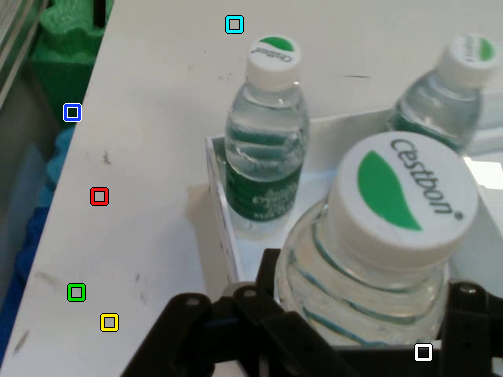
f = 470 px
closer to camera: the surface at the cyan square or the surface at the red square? surface at the red square
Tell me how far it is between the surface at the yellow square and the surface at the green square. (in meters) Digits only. 0.040
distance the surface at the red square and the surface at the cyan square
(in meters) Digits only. 0.293
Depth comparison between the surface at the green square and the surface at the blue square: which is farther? surface at the blue square
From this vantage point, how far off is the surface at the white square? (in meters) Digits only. 0.109
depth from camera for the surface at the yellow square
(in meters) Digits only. 0.385
